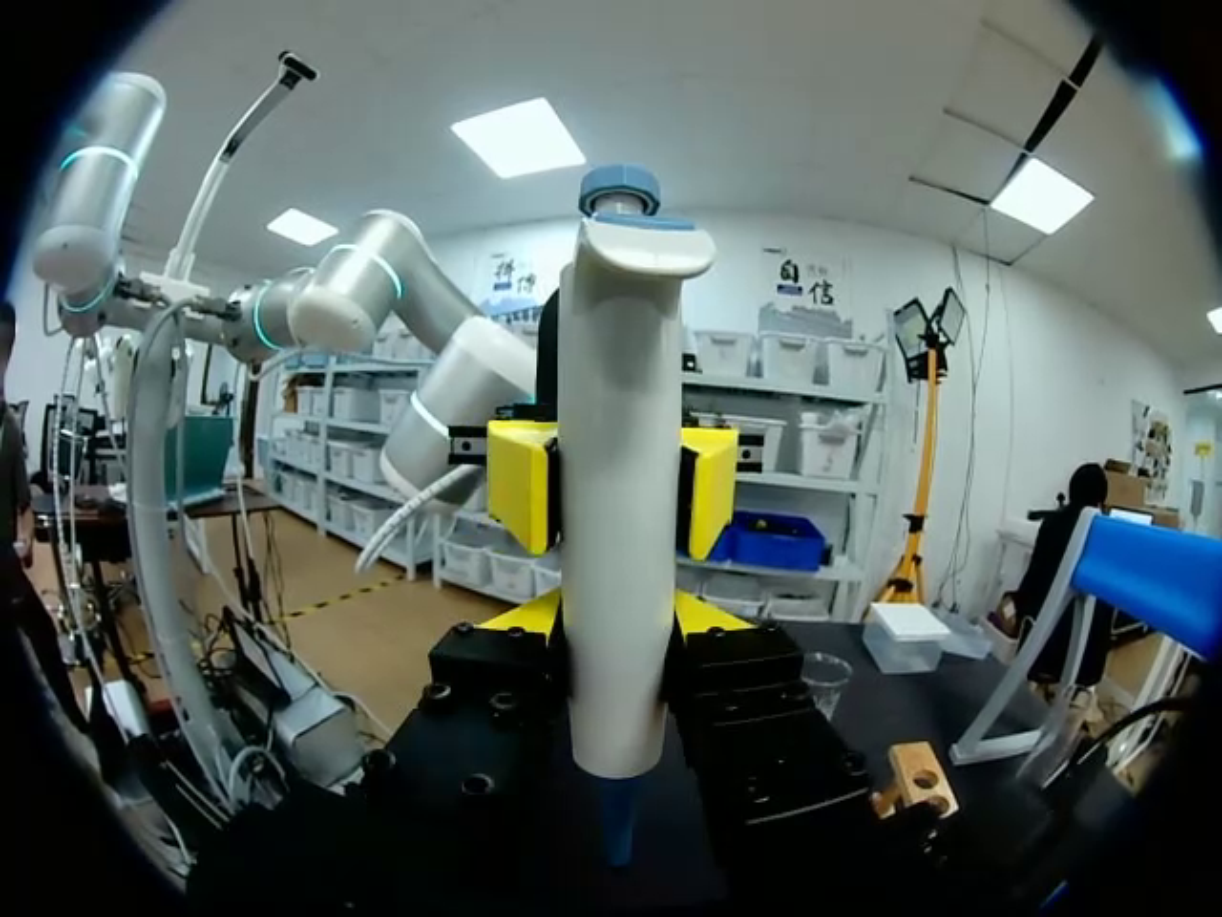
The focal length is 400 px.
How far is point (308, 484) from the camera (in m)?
2.768
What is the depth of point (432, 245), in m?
2.952
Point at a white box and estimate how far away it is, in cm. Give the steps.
Position in the image: (722, 352)
Opposite edges: (697, 353), (749, 353)
Apparent size = 749 - 697 = 52 px
True size: about 25.1 cm
Distance from the camera = focal length * true size / apparent size = 400 * 25.1 / 52 = 193.1 cm
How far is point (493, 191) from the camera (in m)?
2.304
